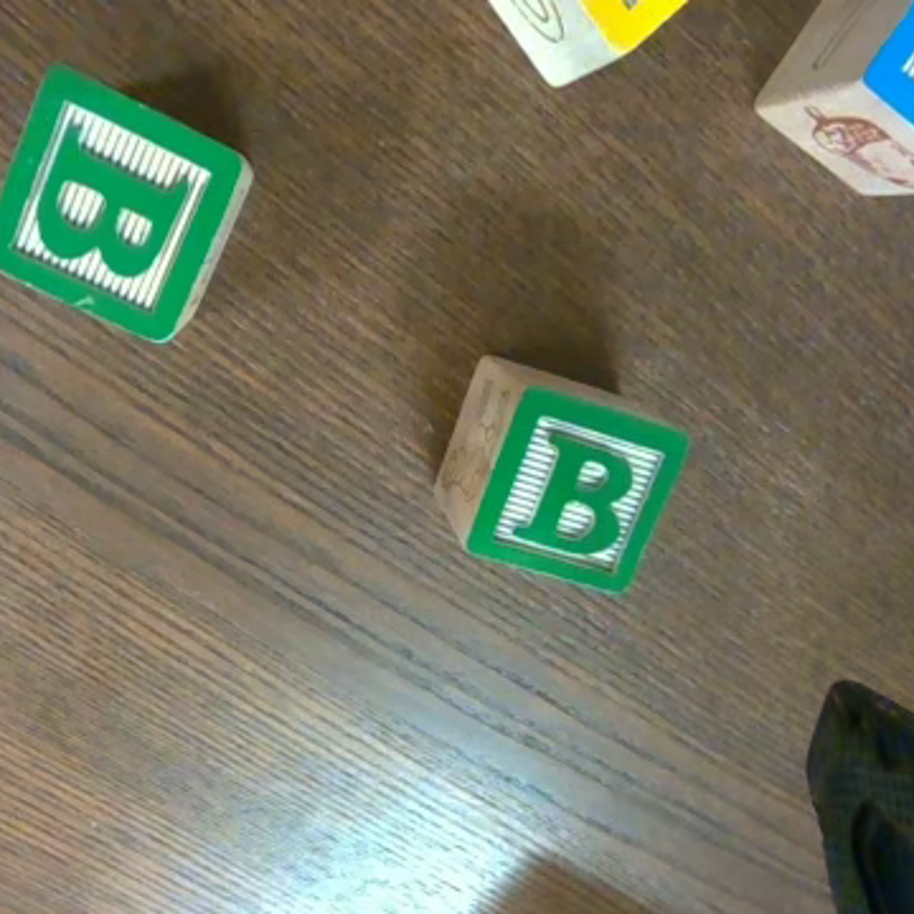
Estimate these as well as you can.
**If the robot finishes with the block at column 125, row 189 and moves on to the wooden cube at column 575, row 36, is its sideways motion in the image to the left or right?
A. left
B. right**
B

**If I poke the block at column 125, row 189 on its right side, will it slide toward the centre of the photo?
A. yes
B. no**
B

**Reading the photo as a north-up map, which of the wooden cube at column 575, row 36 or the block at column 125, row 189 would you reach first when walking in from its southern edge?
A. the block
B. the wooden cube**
A

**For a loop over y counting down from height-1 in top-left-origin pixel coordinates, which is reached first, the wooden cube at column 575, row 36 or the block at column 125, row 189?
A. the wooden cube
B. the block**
B

